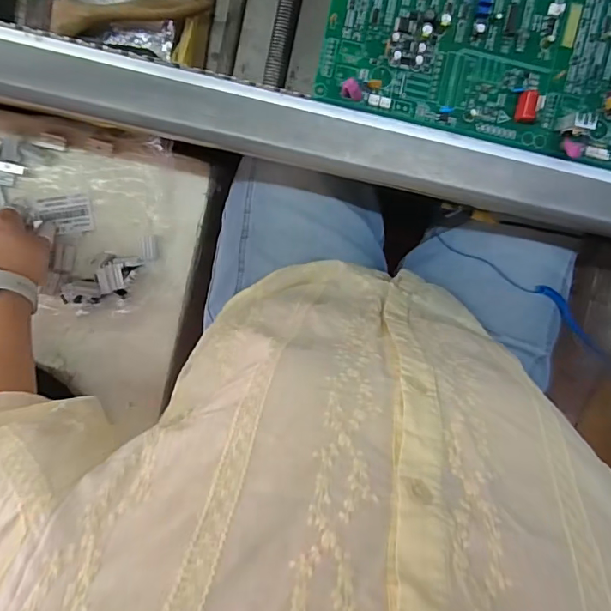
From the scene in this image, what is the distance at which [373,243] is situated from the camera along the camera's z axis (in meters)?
0.564

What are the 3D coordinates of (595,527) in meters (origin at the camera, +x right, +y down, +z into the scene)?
(0.145, 0.108, 0.239)

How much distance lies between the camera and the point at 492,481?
249 millimetres

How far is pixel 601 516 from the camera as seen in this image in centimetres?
24.6

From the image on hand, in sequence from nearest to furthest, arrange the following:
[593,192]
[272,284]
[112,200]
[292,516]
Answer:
[292,516], [593,192], [272,284], [112,200]

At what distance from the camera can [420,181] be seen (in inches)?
13.79

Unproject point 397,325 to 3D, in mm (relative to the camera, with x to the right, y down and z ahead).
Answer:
(77, 14, 386)

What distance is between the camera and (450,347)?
1.185 feet

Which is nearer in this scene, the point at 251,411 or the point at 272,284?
the point at 251,411

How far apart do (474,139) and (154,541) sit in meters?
0.327

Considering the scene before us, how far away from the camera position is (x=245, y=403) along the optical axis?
0.280m

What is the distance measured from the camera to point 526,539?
229 millimetres

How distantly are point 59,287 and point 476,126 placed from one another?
1.666ft

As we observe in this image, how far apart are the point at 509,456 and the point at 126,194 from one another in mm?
513

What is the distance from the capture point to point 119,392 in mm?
648

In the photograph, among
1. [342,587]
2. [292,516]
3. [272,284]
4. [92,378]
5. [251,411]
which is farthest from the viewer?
[92,378]

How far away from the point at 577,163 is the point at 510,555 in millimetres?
283

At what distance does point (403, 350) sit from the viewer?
32.2cm

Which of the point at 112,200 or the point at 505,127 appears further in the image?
the point at 112,200

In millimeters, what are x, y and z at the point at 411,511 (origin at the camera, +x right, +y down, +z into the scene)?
(51, 93, 232)

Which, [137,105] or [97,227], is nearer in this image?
[137,105]

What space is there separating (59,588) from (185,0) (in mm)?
411

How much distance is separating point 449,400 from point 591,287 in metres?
0.520
